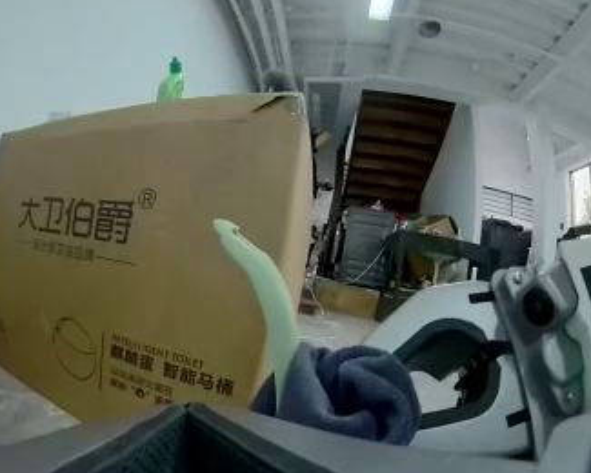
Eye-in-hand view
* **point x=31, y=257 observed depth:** 392 millimeters
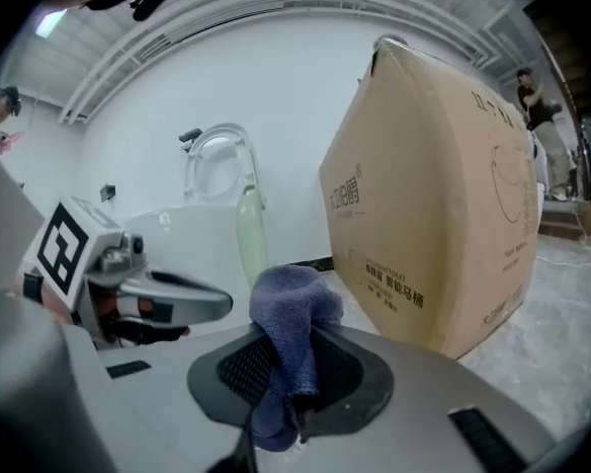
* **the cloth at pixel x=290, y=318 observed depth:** 78 millimeters
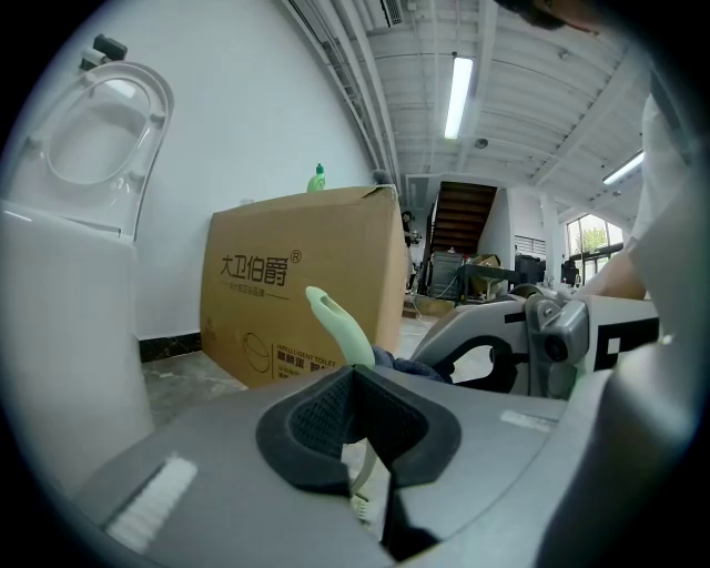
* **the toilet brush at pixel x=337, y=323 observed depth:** 112 millimeters
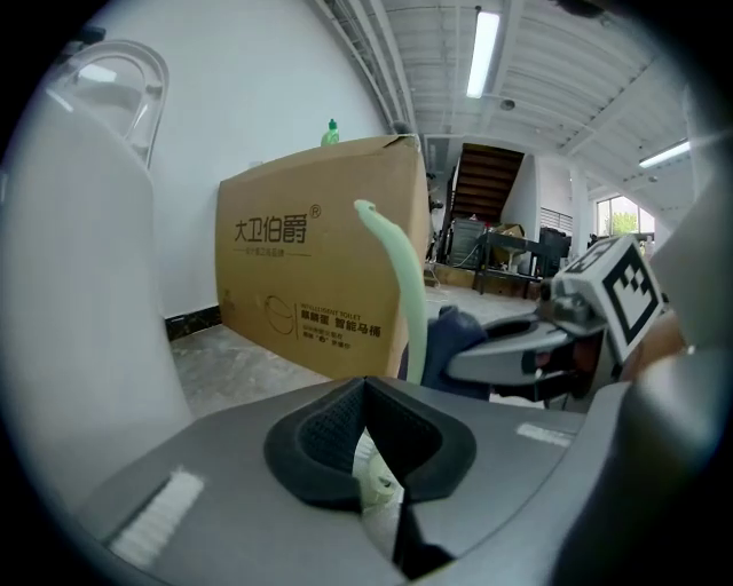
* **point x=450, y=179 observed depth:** 3495 millimeters
